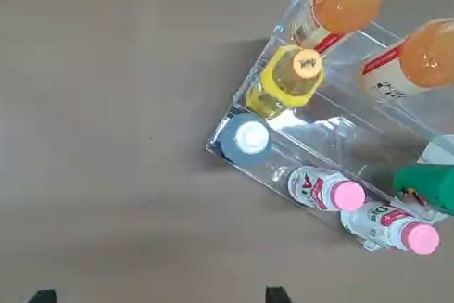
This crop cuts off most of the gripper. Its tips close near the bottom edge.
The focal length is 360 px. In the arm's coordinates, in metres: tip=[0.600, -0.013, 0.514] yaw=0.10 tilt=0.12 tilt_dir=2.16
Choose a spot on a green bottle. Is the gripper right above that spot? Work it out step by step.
Green bottle: at (449, 187)
Where the gripper would land: (196, 192)
Offset right in the picture ~ 0.313 m
Offset up in the picture ~ 0.023 m
Picture right, in the arm's axes = (cos(yaw), sin(yaw)) = (cos(0.10), sin(0.10)) = (0.995, 0.100)
Picture up, in the arm's axes = (-sin(yaw), cos(yaw)) = (-0.100, 0.995)
Move = offset right * picture right + offset up * picture up = 0.313 * (0.995, 0.100) + 0.023 * (-0.100, 0.995) = (0.309, 0.054) m
Target = tip + move = (0.600, -0.013) + (0.309, 0.054) = (0.909, 0.041) m
Distance to move = sqrt(0.309**2 + 0.054**2) = 0.314 m
Lined up (within 0.02 m)? 0.314 >= 0.02, so no
